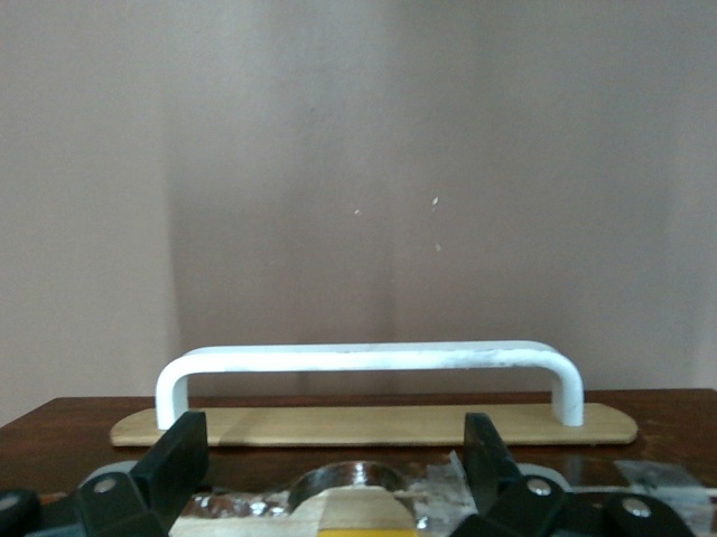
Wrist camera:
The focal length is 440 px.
(1) Lateral shift needed to align the end effector with the white handle at (x=370, y=358) in m? Tell me briefly.
Solution: 0.014m to the right.
(2) In gripper-forward terms, how far away is the white handle at (x=370, y=358) from the tips in m? Tell me briefly.
Solution: 0.044m forward.
(3) For the tool to point directly at the white handle at (x=370, y=358), does it move up or down in the camera picture? Tell me briefly.
Solution: Up, toward the white handle at (x=370, y=358).
